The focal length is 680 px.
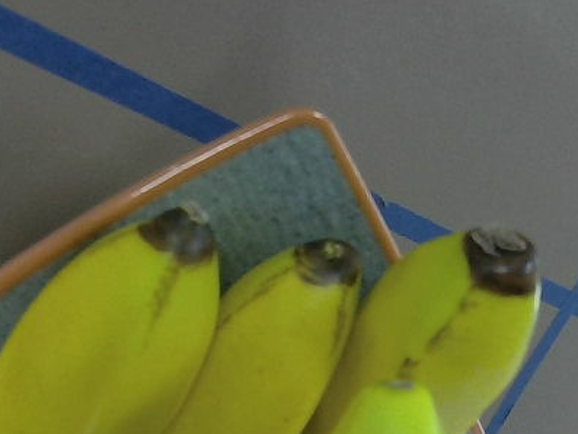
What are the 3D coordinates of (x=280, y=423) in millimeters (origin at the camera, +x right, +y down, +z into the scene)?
(-2, 47, 153)

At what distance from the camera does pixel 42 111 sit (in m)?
0.187

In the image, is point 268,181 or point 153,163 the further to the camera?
point 153,163

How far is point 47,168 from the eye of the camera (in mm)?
193

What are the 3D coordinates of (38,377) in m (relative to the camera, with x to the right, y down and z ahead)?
(-0.048, 0.031, 0.128)

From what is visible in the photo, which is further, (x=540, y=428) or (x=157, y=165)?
(x=540, y=428)

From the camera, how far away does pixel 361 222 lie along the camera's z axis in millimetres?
170

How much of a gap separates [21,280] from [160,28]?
86 mm

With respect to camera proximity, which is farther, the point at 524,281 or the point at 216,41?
the point at 216,41

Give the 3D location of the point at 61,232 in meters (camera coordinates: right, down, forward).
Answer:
(-0.047, 0.003, 0.142)

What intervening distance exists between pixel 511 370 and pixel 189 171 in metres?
0.084

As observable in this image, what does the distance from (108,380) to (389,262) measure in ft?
0.267

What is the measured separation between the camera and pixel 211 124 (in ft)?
0.686

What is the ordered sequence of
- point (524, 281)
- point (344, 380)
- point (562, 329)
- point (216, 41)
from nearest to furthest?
point (524, 281) < point (344, 380) < point (216, 41) < point (562, 329)

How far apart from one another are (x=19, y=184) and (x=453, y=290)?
123 mm

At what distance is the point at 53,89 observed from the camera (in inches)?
7.33

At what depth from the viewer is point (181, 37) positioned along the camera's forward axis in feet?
0.642

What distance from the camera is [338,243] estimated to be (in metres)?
0.160

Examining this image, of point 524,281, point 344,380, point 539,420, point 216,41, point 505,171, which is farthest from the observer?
point 539,420

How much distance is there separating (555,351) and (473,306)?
0.223 metres

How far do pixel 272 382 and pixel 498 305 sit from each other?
5.2cm

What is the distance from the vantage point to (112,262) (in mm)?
128

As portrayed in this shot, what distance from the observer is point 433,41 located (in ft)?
0.765
